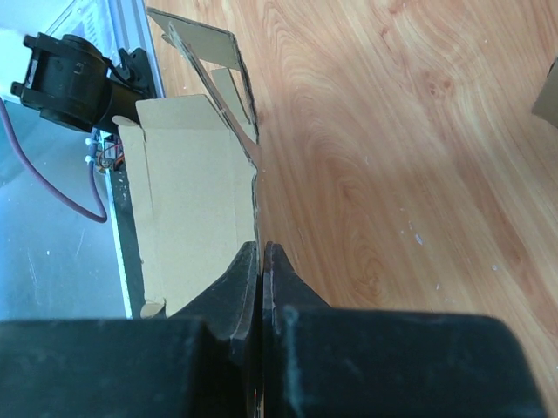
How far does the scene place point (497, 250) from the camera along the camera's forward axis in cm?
27.0

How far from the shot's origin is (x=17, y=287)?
22.82 inches

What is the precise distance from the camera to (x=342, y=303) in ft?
1.048

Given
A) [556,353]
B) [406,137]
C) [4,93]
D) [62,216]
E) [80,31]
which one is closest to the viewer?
[556,353]

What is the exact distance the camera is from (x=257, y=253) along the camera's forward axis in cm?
12.9

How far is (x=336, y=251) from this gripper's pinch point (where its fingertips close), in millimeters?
191

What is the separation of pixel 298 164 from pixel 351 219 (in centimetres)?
7.6

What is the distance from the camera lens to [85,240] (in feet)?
1.661

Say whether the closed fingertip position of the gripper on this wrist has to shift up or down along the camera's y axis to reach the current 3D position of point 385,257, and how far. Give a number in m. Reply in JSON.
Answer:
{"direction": "down", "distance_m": 0.022}

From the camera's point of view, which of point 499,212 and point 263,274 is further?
point 499,212

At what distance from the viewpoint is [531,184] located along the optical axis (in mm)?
265

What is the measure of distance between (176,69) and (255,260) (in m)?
0.417

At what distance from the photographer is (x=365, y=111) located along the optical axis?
1.093 feet

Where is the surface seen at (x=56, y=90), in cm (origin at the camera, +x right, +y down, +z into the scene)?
(-22.0, -11.8, 35.6)

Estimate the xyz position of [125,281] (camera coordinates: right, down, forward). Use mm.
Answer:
(-189, 89, 450)

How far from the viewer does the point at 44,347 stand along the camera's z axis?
3.1cm

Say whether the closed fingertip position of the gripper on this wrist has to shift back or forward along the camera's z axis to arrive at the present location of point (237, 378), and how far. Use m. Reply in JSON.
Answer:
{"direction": "back", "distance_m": 0.095}

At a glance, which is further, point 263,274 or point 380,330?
point 263,274

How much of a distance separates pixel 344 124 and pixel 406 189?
0.083 meters

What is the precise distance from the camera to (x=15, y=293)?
58.1 cm

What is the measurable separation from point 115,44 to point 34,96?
240mm

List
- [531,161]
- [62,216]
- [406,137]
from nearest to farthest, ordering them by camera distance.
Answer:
1. [531,161]
2. [406,137]
3. [62,216]

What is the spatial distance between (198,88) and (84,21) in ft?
1.051

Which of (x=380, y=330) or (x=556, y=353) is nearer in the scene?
(x=380, y=330)

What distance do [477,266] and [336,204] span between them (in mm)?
118

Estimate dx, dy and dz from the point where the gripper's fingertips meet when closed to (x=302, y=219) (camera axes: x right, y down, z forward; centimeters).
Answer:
(3.5, -0.8, 20.0)

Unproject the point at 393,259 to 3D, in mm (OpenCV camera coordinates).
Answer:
(91, 40, 304)
